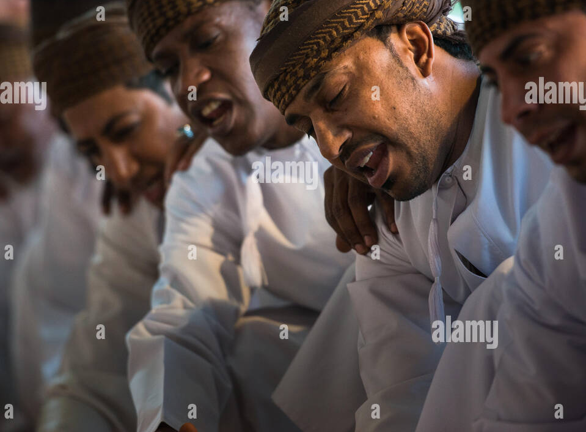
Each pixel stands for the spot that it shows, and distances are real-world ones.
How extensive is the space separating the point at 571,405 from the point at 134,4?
1.20 meters

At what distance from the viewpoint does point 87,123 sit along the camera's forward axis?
220 centimetres

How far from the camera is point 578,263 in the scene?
120 centimetres

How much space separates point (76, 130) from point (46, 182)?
1018mm

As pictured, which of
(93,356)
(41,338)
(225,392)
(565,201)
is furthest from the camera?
(41,338)

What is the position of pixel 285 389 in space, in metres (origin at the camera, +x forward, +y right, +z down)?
(1.81, -0.02, 0.37)

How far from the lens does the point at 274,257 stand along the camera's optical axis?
2.02 metres

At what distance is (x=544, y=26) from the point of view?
3.71ft

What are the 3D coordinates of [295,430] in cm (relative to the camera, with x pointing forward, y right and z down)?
(192, 1, 49)

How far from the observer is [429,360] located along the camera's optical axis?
1580 millimetres

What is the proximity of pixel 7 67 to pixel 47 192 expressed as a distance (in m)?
0.54

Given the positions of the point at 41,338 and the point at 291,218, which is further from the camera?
the point at 41,338

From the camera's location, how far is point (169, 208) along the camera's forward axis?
207 cm

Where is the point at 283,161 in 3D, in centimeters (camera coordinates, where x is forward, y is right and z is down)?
(199, -2, -13)

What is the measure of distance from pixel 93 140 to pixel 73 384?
0.67m

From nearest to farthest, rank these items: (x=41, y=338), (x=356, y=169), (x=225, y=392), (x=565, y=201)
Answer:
1. (x=565, y=201)
2. (x=356, y=169)
3. (x=225, y=392)
4. (x=41, y=338)

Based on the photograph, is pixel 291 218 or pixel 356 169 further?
pixel 291 218

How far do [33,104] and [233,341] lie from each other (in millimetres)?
1830

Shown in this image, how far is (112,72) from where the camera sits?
217 centimetres

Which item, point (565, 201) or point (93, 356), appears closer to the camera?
point (565, 201)

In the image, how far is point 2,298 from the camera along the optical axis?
11.4ft

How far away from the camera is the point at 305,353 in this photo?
182cm

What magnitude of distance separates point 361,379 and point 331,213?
342mm
